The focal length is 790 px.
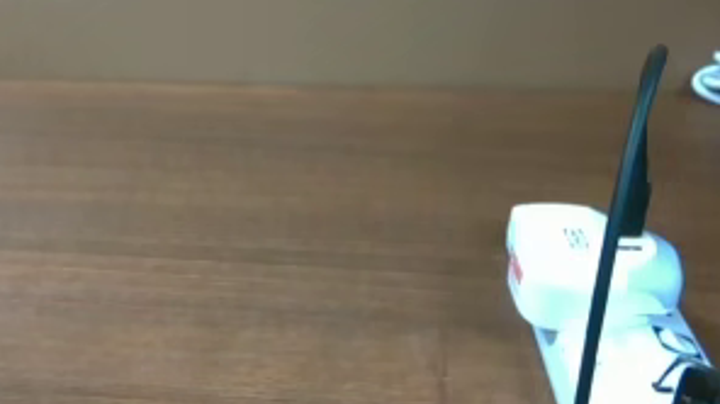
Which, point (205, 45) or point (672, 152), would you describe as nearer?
point (672, 152)

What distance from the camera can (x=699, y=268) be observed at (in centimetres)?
45.0

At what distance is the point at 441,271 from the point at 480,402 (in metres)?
0.092

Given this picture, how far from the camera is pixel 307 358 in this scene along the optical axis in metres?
0.370

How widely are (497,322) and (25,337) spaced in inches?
8.92

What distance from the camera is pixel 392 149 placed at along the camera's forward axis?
54.6 centimetres

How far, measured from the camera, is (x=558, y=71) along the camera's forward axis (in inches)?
25.41

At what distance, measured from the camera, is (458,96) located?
0.628 m

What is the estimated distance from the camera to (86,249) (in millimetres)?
430

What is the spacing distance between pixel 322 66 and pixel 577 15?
20.4 cm

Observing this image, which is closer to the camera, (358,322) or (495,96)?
(358,322)

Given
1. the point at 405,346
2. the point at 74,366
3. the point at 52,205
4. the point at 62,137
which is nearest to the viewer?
the point at 74,366

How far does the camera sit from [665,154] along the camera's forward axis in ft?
1.838

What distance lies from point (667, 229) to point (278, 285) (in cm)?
23.3

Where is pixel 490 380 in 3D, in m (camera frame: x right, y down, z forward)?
(0.056, 0.078, 0.367)

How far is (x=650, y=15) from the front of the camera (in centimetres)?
62.4

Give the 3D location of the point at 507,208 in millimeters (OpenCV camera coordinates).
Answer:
(88, 2, 490)

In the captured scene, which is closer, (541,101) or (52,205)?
(52,205)

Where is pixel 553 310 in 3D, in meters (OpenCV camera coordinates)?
(0.082, 0.045, 0.356)

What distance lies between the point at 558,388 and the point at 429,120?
27.3cm

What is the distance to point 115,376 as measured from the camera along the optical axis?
13.87 inches

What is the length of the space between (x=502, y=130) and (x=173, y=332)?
11.84 inches

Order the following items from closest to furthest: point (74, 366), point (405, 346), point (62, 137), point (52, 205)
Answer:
1. point (74, 366)
2. point (405, 346)
3. point (52, 205)
4. point (62, 137)
